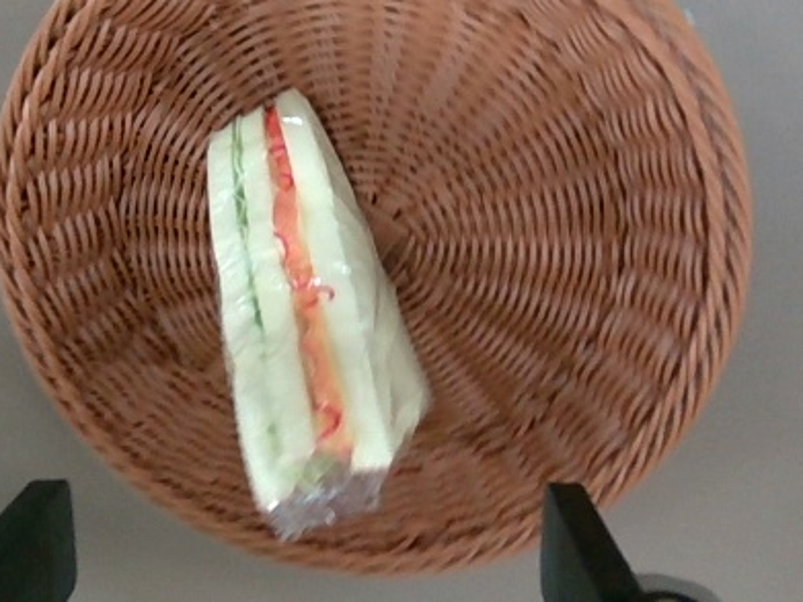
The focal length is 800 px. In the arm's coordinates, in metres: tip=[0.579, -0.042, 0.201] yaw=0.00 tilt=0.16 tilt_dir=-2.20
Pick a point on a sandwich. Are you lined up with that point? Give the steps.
Sandwich: at (304, 321)
Where the gripper would land: (367, 292)
Offset right in the picture ≈ -0.020 m
Offset up in the picture ≈ -0.008 m
Picture right, in the arm's axes = (cos(yaw), sin(yaw)) = (cos(0.00), sin(0.00)) = (1.000, 0.000)
Picture up, in the arm's axes = (-sin(yaw), cos(yaw)) = (0.000, 1.000)
Move = offset right × picture right + offset up × picture up = -0.020 × (1.000, 0.000) + (-0.008) × (0.000, 1.000) = (-0.020, -0.008) m
Goal = tip + move = (0.579, -0.042) + (-0.020, -0.008) = (0.559, -0.050) m
Length of the move = √((-0.020)² + (-0.008)²) = 0.022 m
Lined up (within 0.02 m)? 0.022 ≥ 0.02, so no
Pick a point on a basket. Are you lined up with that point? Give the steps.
Basket: at (574, 146)
Where the gripper would land: (367, 292)
Offset right in the picture ≈ 0.079 m
Offset up in the picture ≈ 0.039 m
Picture right, in the arm's axes = (cos(yaw), sin(yaw)) = (cos(0.00), sin(0.00)) = (1.000, 0.000)
Picture up, in the arm's axes = (-sin(yaw), cos(yaw)) = (0.000, 1.000)
Move = offset right × picture right + offset up × picture up = 0.079 × (1.000, 0.000) + 0.039 × (0.000, 1.000) = (0.079, 0.039) m
Goal = tip + move = (0.579, -0.042) + (0.079, 0.039) = (0.658, -0.003) m
Length of the move = √(0.079² + 0.039²) = 0.088 m
Lined up (within 0.02 m)? 0.088 ≥ 0.02, so no
